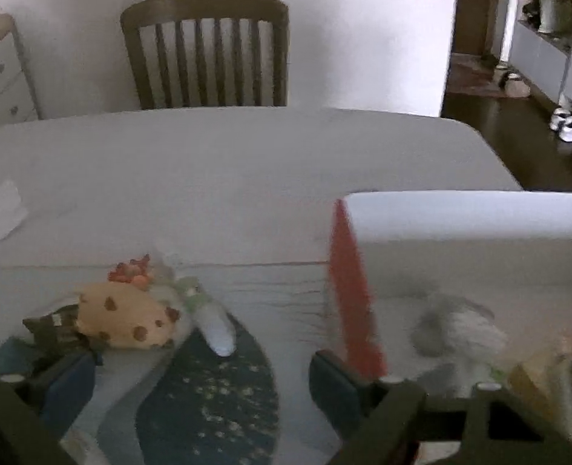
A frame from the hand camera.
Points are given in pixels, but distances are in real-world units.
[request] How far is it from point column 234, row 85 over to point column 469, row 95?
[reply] 1.73 metres
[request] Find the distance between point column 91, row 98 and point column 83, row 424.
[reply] 1.20 metres
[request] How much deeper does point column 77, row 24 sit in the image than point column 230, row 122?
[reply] 0.50 metres
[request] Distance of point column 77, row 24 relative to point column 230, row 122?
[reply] 0.84 metres
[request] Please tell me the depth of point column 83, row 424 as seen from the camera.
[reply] 0.28 metres
